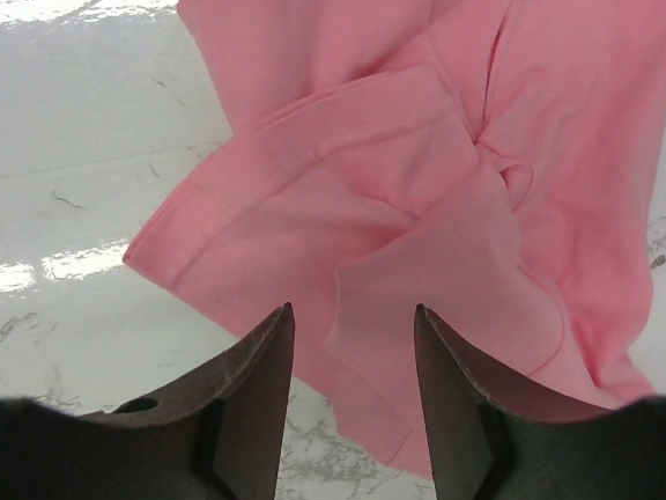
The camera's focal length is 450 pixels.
**Question:** What's the spacing between the jaw tips and the pink cloth at (444, 147), in cm? Answer in a sentence.
**Answer:** That's about 10.4 cm.

